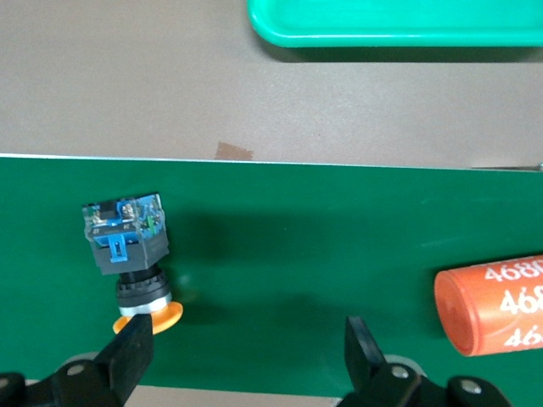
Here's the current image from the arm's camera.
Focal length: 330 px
If the yellow-capped button located at <127, 242> and the orange cylinder located at <495, 302> traded places, would the orange cylinder located at <495, 302> end up to the left or right of the yellow-capped button located at <127, 242>? Return JSON.
=> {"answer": "left"}
Two claims: the orange cylinder located at <495, 302> is to the left of the yellow-capped button located at <127, 242>, or the orange cylinder located at <495, 302> is to the right of the yellow-capped button located at <127, 242>, from the camera's view. Which direction appears in the true claim: left or right? Return JSON.
=> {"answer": "right"}
